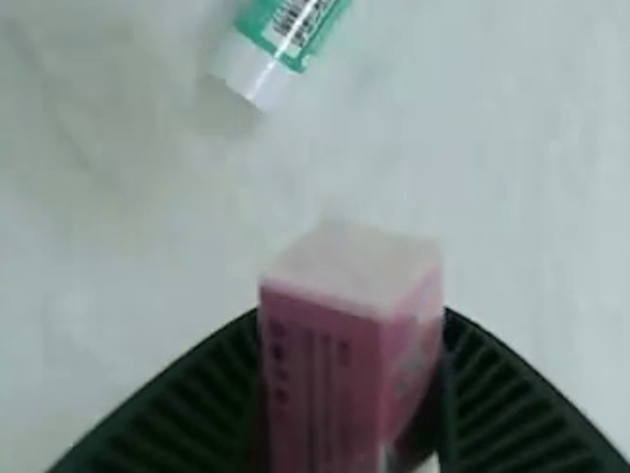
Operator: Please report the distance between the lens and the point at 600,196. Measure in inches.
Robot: ~8.2 in
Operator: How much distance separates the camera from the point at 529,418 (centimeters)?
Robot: ~10.5 cm
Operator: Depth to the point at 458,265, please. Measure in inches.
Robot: ~8.5 in
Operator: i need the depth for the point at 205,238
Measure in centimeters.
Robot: ~22.0 cm
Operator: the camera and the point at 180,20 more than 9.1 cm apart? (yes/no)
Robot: Yes
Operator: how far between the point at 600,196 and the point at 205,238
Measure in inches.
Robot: ~3.9 in
